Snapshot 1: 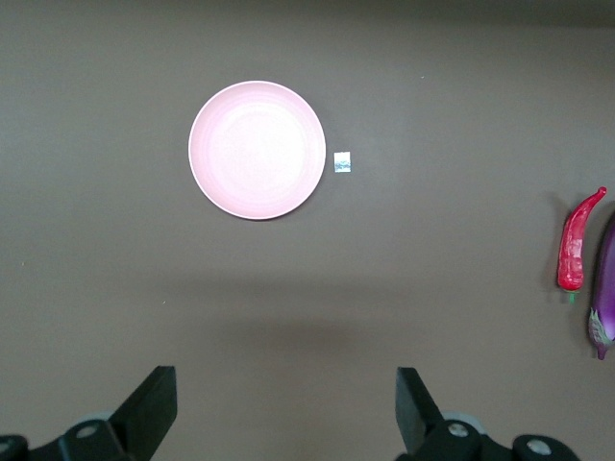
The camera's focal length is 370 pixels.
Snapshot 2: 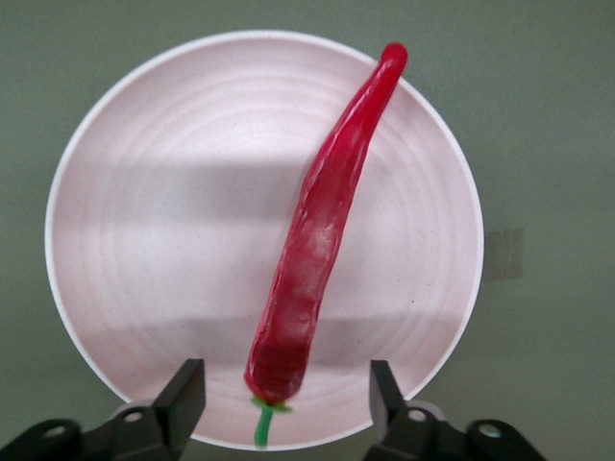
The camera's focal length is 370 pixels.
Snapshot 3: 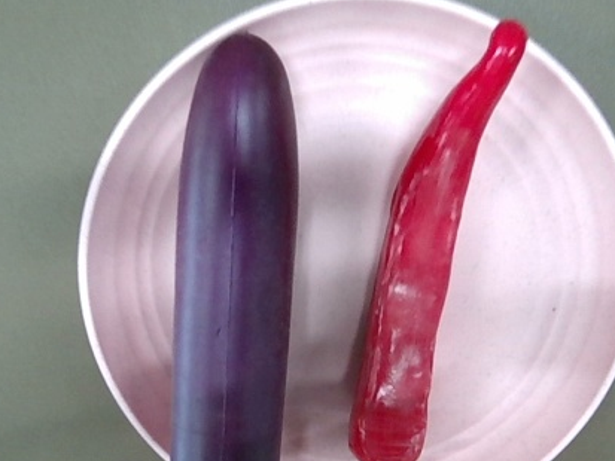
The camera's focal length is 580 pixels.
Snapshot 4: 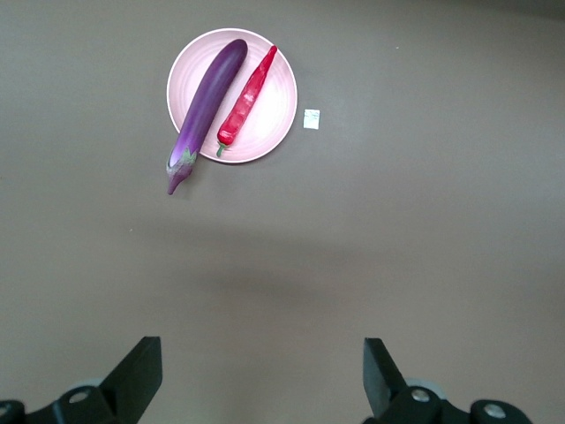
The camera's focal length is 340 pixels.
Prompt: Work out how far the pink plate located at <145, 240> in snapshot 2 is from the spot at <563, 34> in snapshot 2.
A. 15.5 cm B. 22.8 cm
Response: B. 22.8 cm

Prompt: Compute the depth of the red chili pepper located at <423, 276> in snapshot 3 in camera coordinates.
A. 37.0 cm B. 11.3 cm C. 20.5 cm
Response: C. 20.5 cm

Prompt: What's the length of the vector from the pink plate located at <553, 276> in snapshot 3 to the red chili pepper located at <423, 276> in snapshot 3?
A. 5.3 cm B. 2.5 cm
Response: A. 5.3 cm

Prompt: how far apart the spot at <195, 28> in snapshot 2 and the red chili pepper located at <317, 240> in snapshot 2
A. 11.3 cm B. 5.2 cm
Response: A. 11.3 cm

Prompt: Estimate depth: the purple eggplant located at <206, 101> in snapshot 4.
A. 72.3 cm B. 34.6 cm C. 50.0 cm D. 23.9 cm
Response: C. 50.0 cm

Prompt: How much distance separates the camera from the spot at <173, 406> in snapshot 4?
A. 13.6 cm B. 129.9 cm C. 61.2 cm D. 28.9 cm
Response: C. 61.2 cm

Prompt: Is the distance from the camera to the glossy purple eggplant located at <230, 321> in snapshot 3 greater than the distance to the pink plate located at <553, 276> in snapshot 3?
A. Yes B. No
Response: B. No

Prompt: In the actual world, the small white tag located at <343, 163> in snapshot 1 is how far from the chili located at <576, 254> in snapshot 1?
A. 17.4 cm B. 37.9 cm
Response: B. 37.9 cm

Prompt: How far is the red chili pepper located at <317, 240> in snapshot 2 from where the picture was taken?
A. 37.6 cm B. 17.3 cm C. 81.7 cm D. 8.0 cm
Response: B. 17.3 cm

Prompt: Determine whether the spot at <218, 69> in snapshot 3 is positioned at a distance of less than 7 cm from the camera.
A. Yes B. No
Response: B. No

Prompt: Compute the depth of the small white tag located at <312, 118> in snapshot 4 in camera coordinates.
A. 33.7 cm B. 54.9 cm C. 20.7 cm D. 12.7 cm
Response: B. 54.9 cm

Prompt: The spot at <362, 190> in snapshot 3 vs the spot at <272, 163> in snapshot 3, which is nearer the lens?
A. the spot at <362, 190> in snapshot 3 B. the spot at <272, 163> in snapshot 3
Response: B. the spot at <272, 163> in snapshot 3

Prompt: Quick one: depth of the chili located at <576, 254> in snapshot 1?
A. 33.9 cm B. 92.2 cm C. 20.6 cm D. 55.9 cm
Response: D. 55.9 cm

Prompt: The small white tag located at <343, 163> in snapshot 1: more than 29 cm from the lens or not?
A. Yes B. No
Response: A. Yes

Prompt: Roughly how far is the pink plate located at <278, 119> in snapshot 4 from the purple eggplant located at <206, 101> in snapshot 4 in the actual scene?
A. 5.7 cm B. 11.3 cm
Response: B. 11.3 cm

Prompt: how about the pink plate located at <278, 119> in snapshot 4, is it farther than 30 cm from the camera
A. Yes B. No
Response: A. Yes

